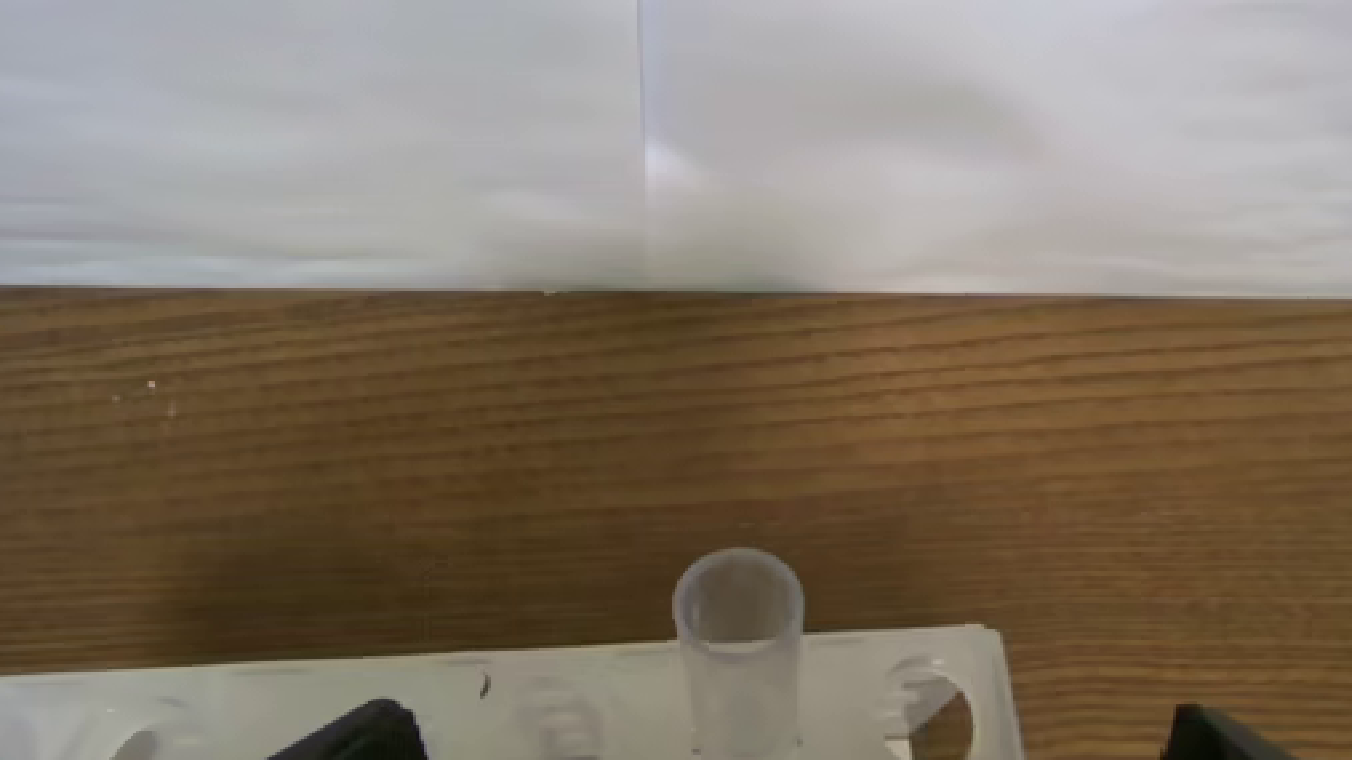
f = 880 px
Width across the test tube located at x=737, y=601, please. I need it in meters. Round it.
0.02 meters
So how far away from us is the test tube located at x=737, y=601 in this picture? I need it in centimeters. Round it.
16 centimeters
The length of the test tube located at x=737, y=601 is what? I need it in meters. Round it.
0.04 meters
